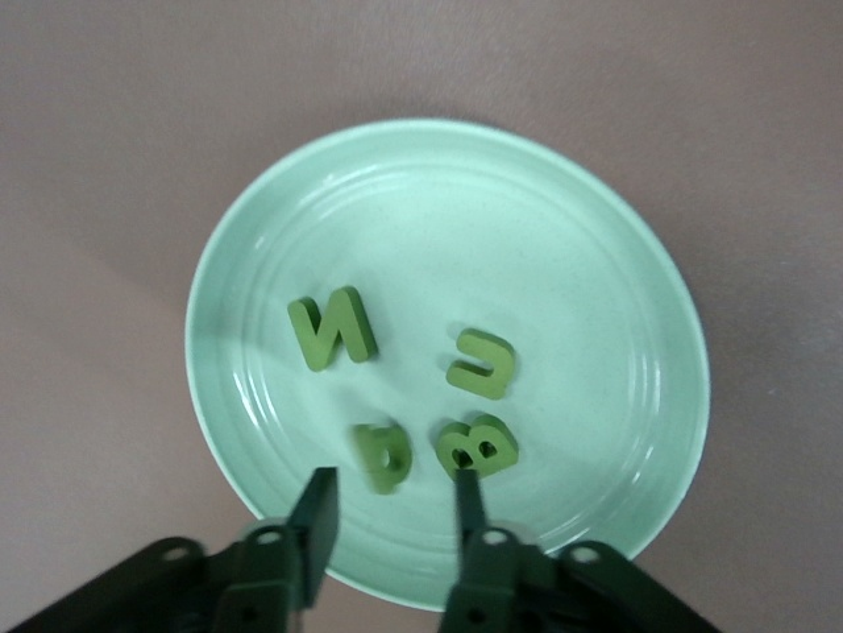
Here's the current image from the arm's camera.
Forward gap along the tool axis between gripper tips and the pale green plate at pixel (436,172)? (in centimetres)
2.8 cm

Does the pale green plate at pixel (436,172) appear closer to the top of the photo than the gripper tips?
Yes

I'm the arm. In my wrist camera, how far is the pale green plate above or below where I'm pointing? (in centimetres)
Up: 11.4 cm

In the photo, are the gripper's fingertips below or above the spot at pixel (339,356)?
Below

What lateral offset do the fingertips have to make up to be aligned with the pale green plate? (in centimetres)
Right: 1.4 cm

